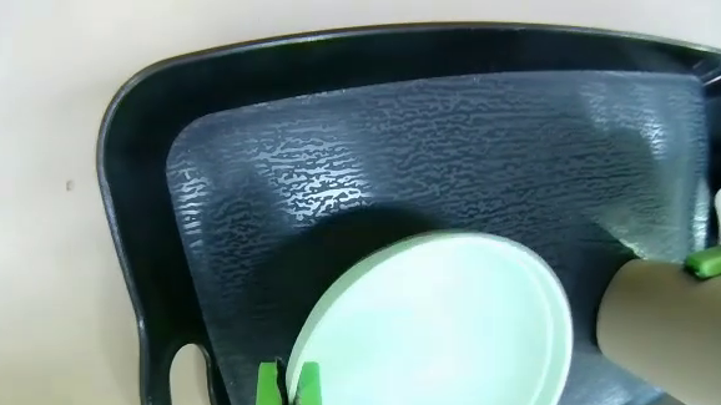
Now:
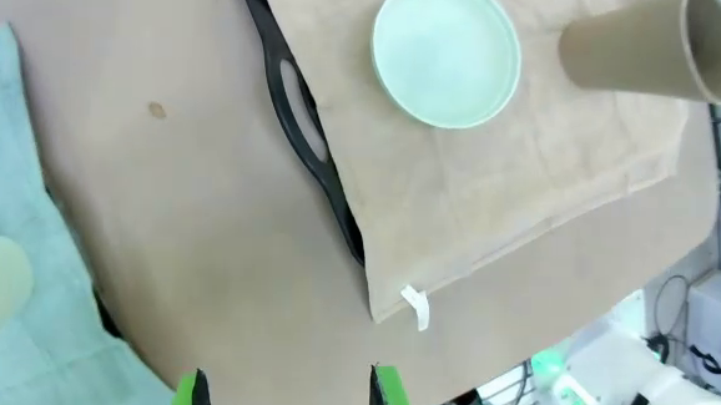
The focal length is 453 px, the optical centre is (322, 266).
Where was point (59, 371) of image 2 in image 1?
out of view
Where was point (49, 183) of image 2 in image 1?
out of view
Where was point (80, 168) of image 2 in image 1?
out of view
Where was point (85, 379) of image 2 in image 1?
out of view
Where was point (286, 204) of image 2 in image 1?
out of view
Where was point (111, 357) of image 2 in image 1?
out of view
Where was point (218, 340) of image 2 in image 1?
out of view
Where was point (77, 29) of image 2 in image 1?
out of view
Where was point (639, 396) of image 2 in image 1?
out of view
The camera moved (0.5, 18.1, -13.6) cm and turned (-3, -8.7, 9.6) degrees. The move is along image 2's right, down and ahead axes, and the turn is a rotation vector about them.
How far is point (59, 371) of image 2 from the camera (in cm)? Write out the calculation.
In image 1: out of view, so can't triangulate
Depth ≈ 35.3 cm
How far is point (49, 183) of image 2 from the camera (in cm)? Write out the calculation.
In image 1: out of view, so can't triangulate
Depth ≈ 32.2 cm
